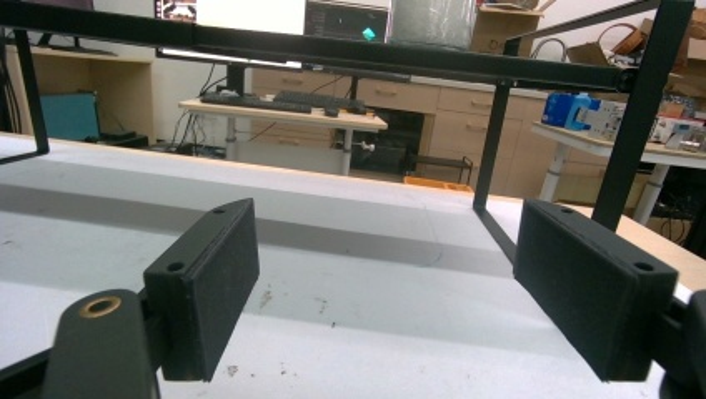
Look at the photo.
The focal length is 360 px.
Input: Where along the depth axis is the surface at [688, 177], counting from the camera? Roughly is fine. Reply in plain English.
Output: The surface at [688, 177] is at a depth of 8 ft.
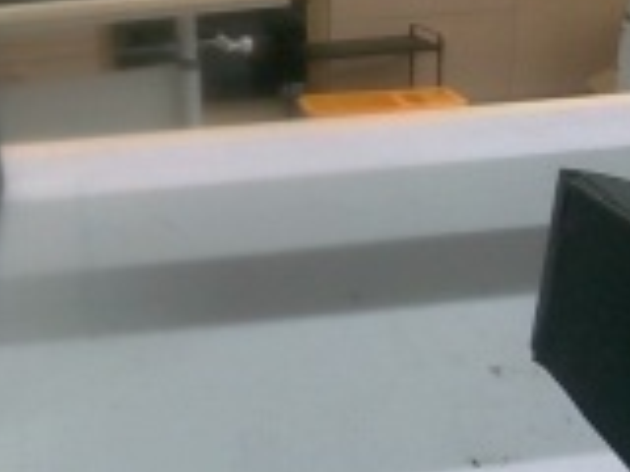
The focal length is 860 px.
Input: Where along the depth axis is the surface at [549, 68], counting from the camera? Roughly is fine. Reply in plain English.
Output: The surface at [549, 68] is at a depth of 9 ft.
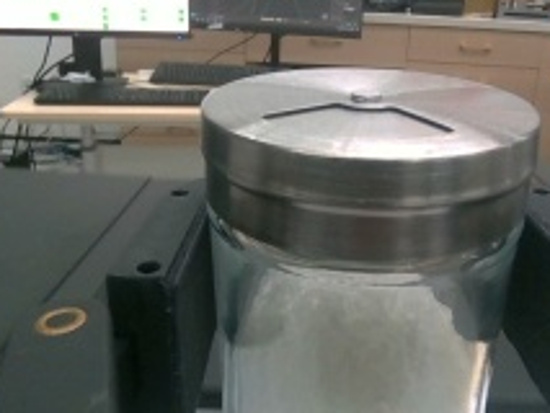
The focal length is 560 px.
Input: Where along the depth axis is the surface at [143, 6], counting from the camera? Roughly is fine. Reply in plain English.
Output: The surface at [143, 6] is at a depth of 5 ft.
